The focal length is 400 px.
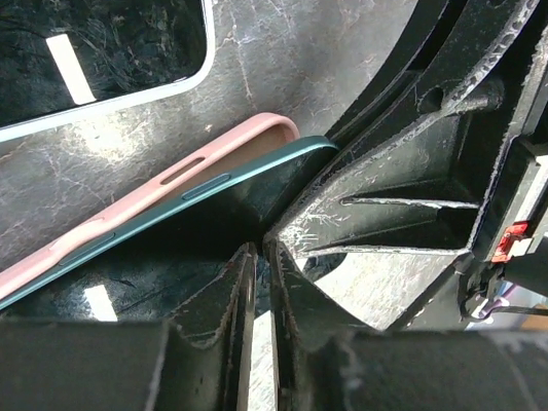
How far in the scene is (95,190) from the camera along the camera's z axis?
0.433 ft

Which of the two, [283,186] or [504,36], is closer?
[504,36]

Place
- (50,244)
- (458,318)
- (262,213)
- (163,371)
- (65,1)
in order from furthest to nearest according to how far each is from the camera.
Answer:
(458,318) > (262,213) > (50,244) > (65,1) > (163,371)

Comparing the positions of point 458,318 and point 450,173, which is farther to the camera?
point 458,318

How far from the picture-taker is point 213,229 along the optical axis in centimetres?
14.1

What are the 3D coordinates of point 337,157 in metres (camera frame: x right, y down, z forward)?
(0.022, -0.017, 0.143)

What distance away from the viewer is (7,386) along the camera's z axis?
3.0 cm

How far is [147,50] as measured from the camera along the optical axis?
11.7cm

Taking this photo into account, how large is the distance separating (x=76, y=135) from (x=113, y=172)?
0.057ft

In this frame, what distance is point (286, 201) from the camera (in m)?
0.15

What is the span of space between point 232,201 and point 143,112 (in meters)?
0.04

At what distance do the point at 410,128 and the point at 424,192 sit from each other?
3.1 cm

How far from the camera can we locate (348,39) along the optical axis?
19.2 centimetres

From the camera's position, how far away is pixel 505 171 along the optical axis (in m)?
0.13

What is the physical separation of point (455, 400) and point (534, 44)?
0.11m

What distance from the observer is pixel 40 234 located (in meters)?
0.12

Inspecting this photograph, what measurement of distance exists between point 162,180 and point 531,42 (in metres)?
0.12

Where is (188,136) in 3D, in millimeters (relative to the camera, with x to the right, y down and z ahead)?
(-32, -26, 150)

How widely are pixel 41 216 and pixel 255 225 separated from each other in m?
0.07

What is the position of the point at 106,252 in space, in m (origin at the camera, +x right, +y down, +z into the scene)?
(-0.052, 0.015, 0.124)

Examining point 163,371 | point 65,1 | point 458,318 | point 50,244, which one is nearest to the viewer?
point 163,371

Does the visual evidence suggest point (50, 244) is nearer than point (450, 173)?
Yes

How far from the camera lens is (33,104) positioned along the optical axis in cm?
10.2
